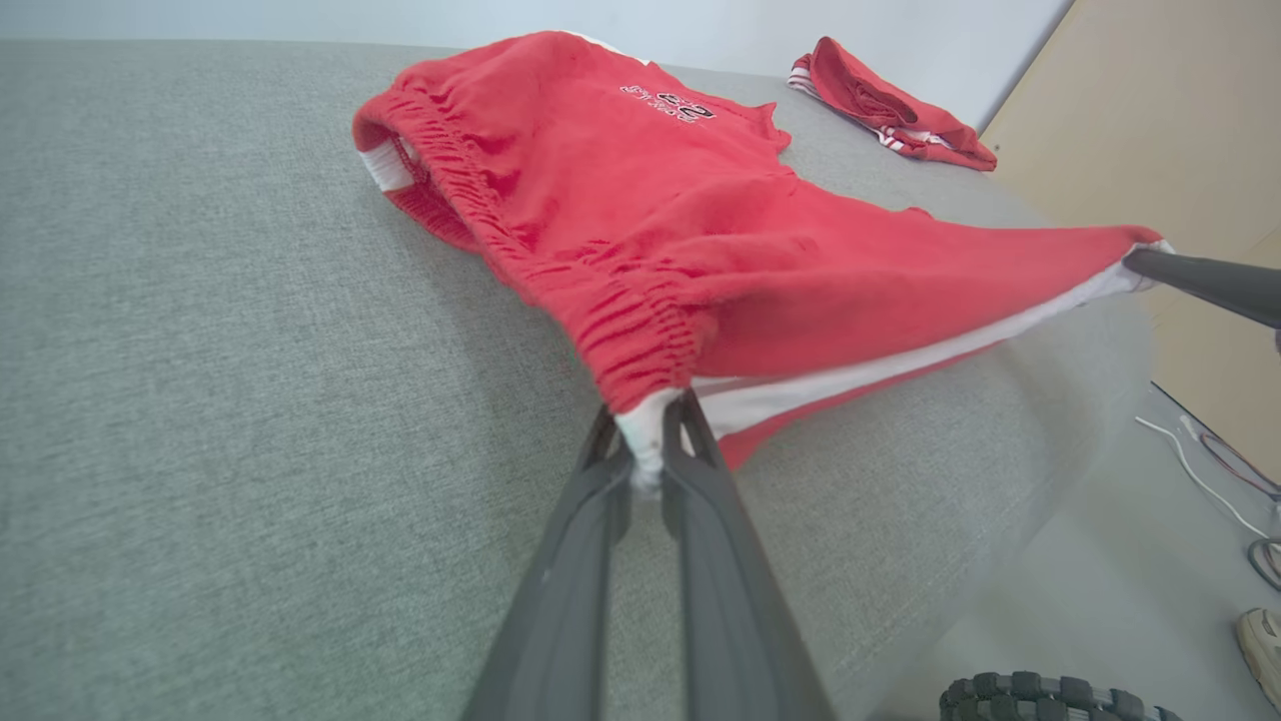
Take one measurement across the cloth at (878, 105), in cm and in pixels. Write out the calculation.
True size ≈ 22.6 cm
Opposite edges: (802, 57), (983, 170)
Size in the image = √((983 − 802)² + (170 − 57)²) = 213 px
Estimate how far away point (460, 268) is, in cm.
19.1
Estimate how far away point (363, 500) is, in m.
0.134
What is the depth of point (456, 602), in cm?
12.9
